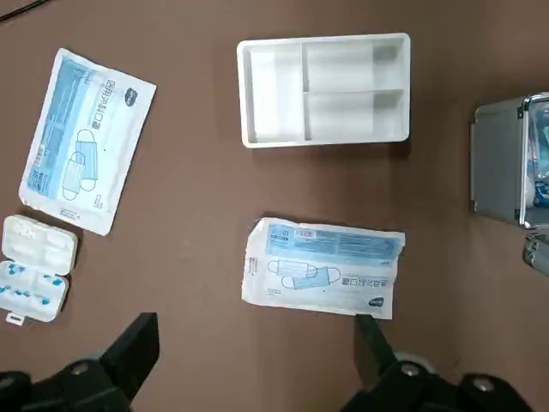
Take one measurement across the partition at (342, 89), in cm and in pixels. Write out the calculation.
Real size ~ 23.6 cm
Opposite edges: (239, 94), (410, 87)
Size in pixels = sqrt((410 - 239)**2 + (94 - 87)**2) = 171 px
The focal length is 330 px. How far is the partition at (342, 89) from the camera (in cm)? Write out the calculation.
Depth = focal length * real size / size in pixels = 330 * 23.6 / 171 = 45.5 cm
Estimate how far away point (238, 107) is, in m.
0.495
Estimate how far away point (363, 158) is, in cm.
50.4
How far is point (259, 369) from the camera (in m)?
0.562
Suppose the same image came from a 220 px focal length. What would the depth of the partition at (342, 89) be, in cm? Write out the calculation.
Depth = focal length * real size / size in pixels = 220 * 23.6 / 171 = 30.4 cm
